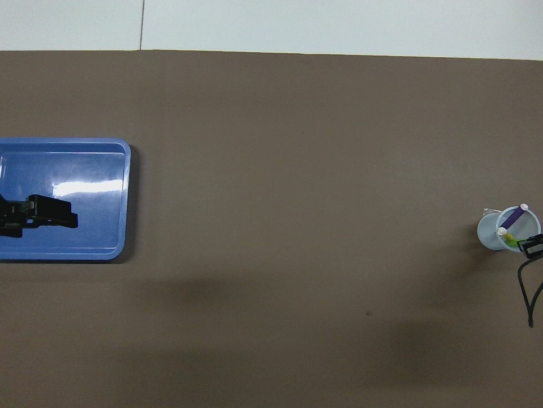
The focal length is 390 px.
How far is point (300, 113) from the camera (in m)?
0.921
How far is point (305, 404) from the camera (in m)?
0.820
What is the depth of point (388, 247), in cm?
86.8
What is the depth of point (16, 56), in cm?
93.1
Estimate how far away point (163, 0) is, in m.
0.951
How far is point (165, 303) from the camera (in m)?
0.847
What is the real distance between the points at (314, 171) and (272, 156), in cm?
10.3
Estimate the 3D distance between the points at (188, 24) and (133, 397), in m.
0.853
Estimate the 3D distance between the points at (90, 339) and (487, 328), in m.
0.855
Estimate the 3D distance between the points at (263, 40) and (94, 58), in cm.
40.7
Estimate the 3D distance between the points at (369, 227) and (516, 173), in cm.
36.5
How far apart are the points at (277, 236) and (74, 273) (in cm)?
45.1
